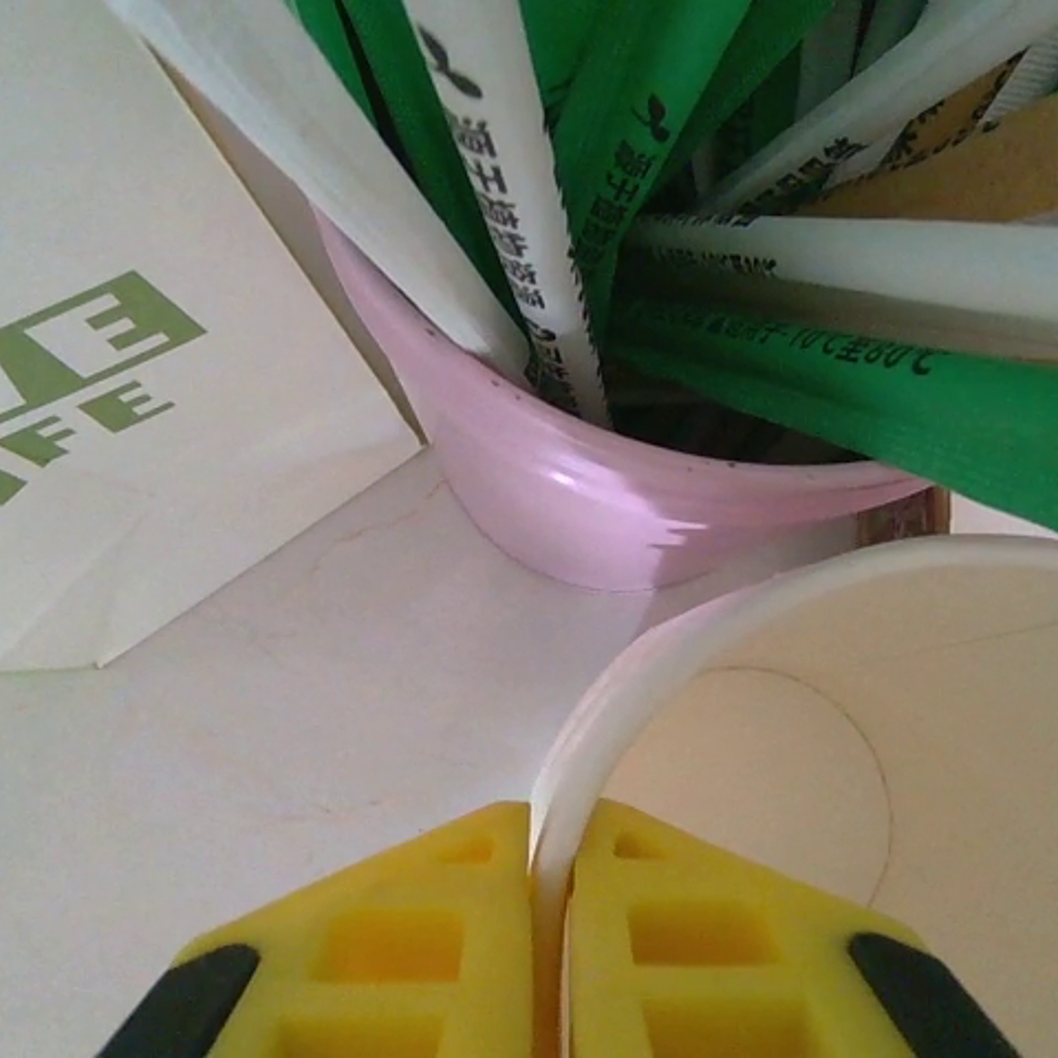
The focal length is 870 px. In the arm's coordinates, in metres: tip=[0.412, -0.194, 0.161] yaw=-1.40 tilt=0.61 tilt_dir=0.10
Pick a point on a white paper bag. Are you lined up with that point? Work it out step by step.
White paper bag: at (9, 329)
Spot straight below the gripper: (529, 743)
Gap right in the image: about -0.065 m
Gap up in the image: about 0.061 m
Image right, in the arm's axes = (cos(yaw), sin(yaw)) = (cos(-1.40), sin(-1.40)) = (0.170, -0.985)
Image up, in the arm's axes = (-sin(yaw), cos(yaw)) = (0.985, 0.170)
Move = gap right * image right + gap up * image up = -0.065 * (0.170, -0.985) + 0.061 * (0.985, 0.170) = (0.049, 0.074) m
New position = tip + move = (0.412, -0.194) + (0.049, 0.074) = (0.461, -0.120) m
Distance to move = sqrt(0.049^2 + 0.074^2) = 0.089 m
Lined up (within 0.02 m)? 0.089 >= 0.02, so no
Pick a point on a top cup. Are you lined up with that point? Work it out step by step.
Top cup: at (935, 750)
Spot straight below the gripper: (529, 743)
Gap right in the image: about 0.059 m
Gap up in the image: about 0.006 m
Image right, in the arm's axes = (cos(yaw), sin(yaw)) = (cos(-1.40), sin(-1.40)) = (0.170, -0.985)
Image up, in the arm's axes = (-sin(yaw), cos(yaw)) = (0.985, 0.170)
Move = gap right * image right + gap up * image up = 0.059 * (0.170, -0.985) + 0.006 * (0.985, 0.170) = (0.016, -0.057) m
New position = tip + move = (0.412, -0.194) + (0.016, -0.057) = (0.428, -0.251) m
Distance to move = sqrt(0.016^2 + (-0.057)^2) = 0.059 m
Lined up (within 0.02 m)? 0.059 >= 0.02, so no
